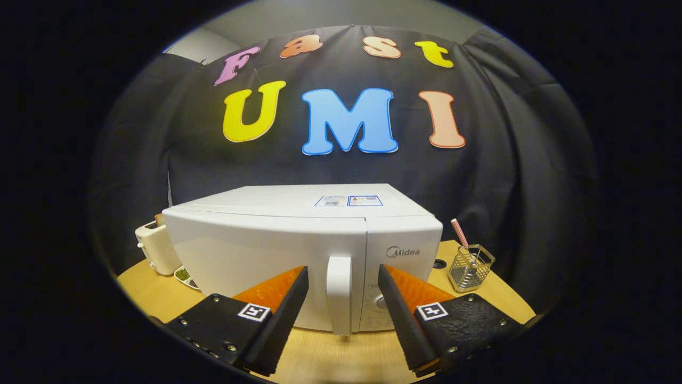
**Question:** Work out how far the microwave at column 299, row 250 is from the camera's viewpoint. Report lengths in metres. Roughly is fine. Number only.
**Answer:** 0.15

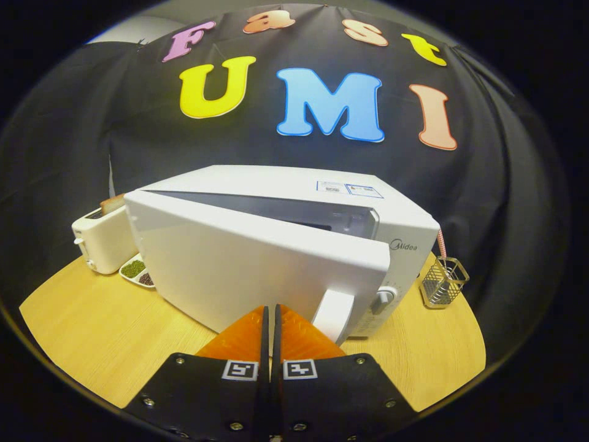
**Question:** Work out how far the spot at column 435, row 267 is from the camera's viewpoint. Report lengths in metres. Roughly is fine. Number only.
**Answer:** 0.37

